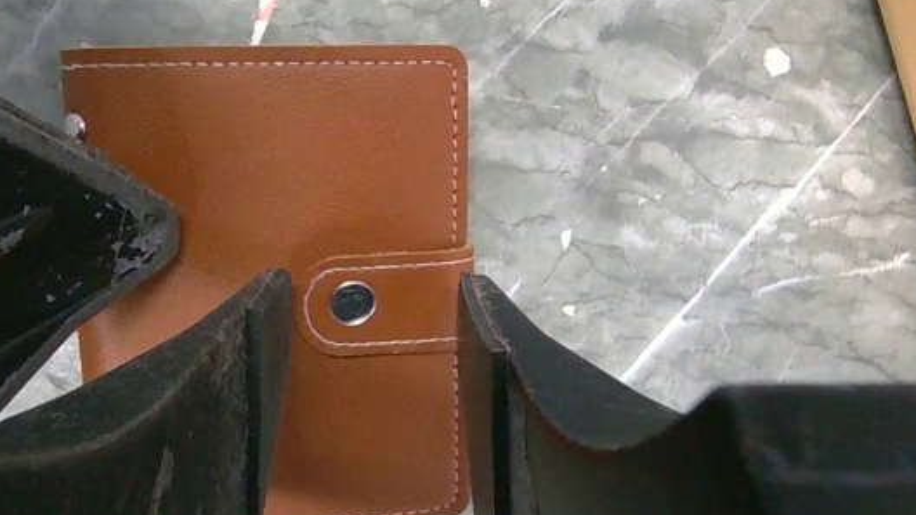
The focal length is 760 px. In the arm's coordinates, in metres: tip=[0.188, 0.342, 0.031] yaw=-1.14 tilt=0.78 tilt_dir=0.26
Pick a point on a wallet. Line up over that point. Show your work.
Wallet: at (294, 141)
Where the gripper would land: (369, 286)
Offset right in the image ≈ -0.015 m
Offset up in the image ≈ 0.030 m
Image right, in the arm's axes = (cos(yaw), sin(yaw)) = (cos(-1.14), sin(-1.14)) = (0.418, -0.909)
Image up, in the arm's axes = (-sin(yaw), cos(yaw)) = (0.909, 0.418)
Move = offset right × image right + offset up × image up = -0.015 × (0.418, -0.909) + 0.030 × (0.909, 0.418) = (0.021, 0.026) m
Target = tip + move = (0.188, 0.342) + (0.021, 0.026) = (0.209, 0.368) m
Distance to move = √(0.021² + 0.026²) = 0.033 m
Lined up before moving (within 0.02 m)? 0.033 ≥ 0.02, so no
